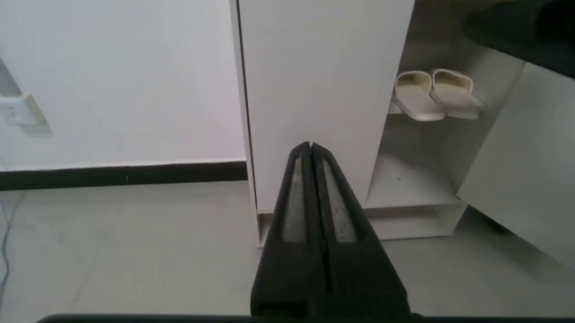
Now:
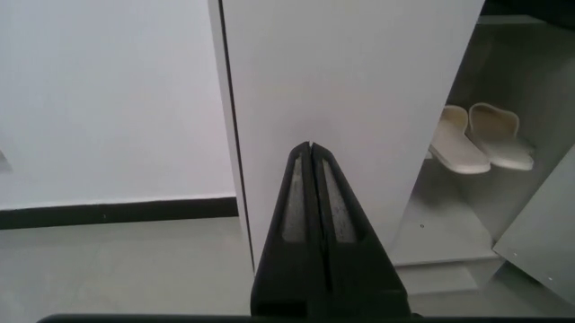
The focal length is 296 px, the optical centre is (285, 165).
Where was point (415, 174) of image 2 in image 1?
[384, 118]
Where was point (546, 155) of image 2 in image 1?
[491, 110]
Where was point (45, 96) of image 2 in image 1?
[84, 67]
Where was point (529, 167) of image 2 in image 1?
[475, 116]
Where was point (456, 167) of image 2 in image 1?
[416, 115]
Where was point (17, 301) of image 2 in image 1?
[57, 243]
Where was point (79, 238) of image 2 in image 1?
[104, 196]
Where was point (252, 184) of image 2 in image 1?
[259, 122]
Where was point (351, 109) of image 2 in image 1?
[332, 61]
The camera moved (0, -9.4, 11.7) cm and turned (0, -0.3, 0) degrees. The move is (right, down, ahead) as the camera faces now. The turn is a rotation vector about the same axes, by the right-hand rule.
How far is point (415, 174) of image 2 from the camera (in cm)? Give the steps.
In image 1: (384, 118)
Lens distortion: small
Without the rotation = (384, 118) rotated by (0, 0.3, 0) degrees = (386, 118)
Shift in y = 118 - 174 = -56 px
Pixels from centre = 118 - 165 = -47 px
Depth = (focal length · move down - pixels from centre · move ahead) / shift = (296 · (-9.4) - (-47) · 11.7) / (-56) = (-2782.4 - (-549.9)) / (-56) = -2232.5 / (-56) = 39.9 cm
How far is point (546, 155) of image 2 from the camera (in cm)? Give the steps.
In image 1: (491, 110)
Lens distortion: small
Without the rotation = (491, 110) rotated by (0, 0.3, 0) degrees = (493, 110)
Shift in x = 493 - 546 = -53 px
Pixels from centre = 493 - 285 = 208 px
Depth = (focal length · move right - pixels from centre · move ahead) / shift = (296 · 0 - 208 · 11.7) / (-53) = (0 - 2433.6) / (-53) = -2433.6 / (-53) = 45.9 cm
